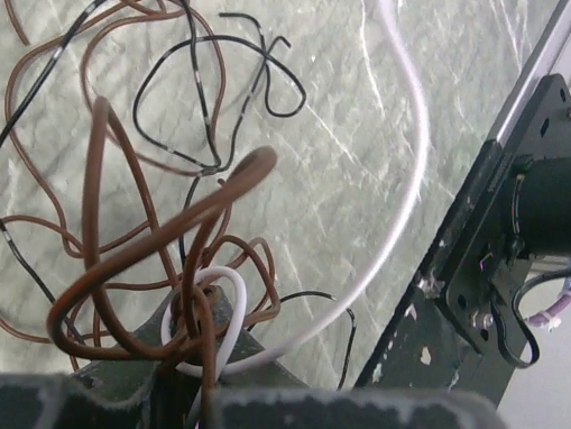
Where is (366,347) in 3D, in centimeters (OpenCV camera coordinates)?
(4.2, 7.0, 26.0)

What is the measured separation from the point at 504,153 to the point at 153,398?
32.5cm

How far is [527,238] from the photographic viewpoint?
320 mm

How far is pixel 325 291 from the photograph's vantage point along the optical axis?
0.790 feet

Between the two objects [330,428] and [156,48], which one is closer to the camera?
[330,428]

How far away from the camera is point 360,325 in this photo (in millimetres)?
257

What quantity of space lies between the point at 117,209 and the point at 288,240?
8.4 cm

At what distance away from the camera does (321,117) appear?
0.237m

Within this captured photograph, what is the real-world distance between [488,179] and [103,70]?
254 mm

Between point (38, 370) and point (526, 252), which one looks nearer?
point (38, 370)

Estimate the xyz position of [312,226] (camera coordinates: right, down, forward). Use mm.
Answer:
(12, 6, 235)

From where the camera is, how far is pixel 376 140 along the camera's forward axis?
0.861ft

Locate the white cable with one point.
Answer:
(417, 133)

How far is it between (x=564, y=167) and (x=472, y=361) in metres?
0.129

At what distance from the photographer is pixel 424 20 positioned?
0.944ft

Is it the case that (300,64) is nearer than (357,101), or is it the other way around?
(300,64)

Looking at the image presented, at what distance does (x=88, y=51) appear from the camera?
0.165 metres

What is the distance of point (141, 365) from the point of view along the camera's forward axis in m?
0.081
